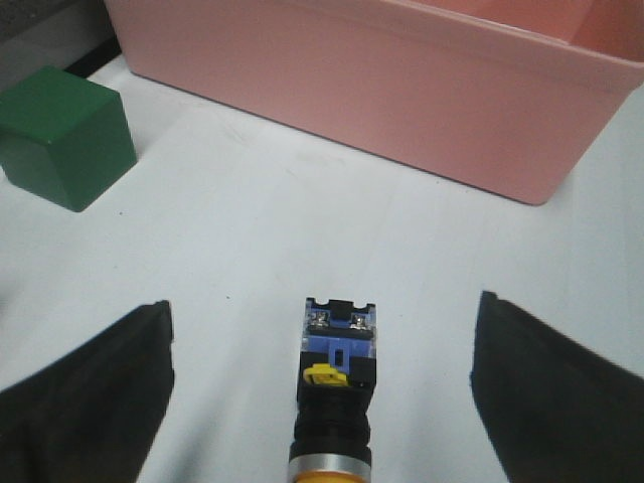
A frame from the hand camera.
Find: distance between gripper tips and the button at column 334, row 393. Give it in centimeters. Answer: roughly 7.1 centimeters
